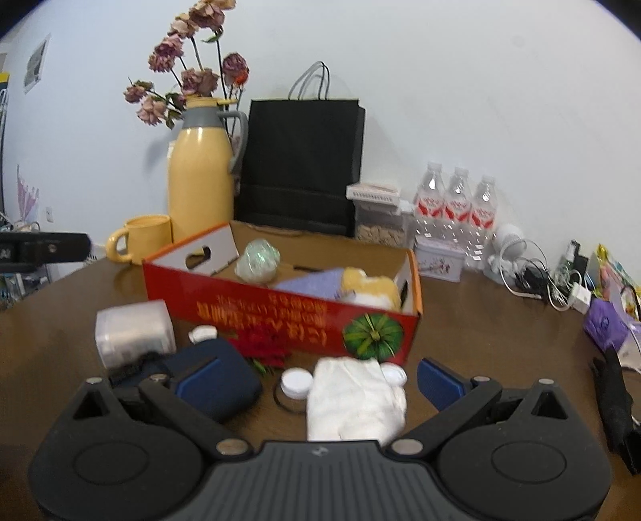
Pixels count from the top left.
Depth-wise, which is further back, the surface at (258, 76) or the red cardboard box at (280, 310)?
surface at (258, 76)
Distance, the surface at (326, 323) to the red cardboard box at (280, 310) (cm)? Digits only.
4.8
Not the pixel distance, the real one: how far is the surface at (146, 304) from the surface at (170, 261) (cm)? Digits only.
10.3
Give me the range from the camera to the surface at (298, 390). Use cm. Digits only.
25.3
